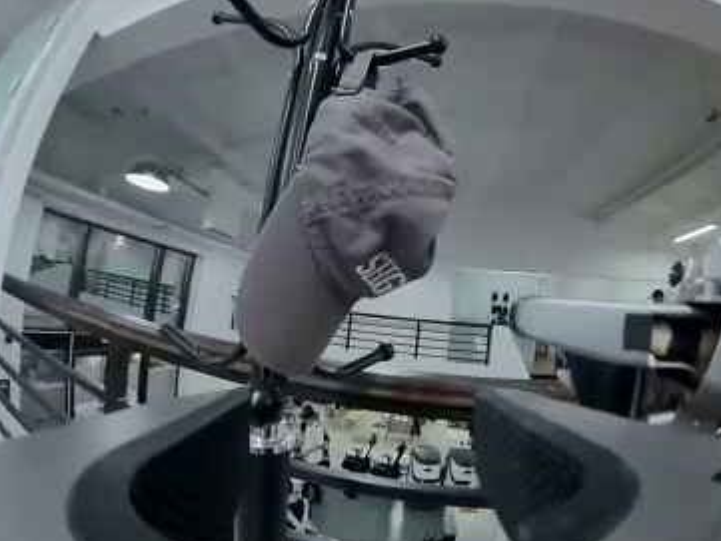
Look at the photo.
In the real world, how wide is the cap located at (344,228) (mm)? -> About 113 mm.
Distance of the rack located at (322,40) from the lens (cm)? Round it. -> 28 cm from the camera.
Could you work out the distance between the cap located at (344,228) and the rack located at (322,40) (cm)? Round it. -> 23 cm or so.
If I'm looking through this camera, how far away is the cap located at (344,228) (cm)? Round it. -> The cap located at (344,228) sits about 19 cm away.
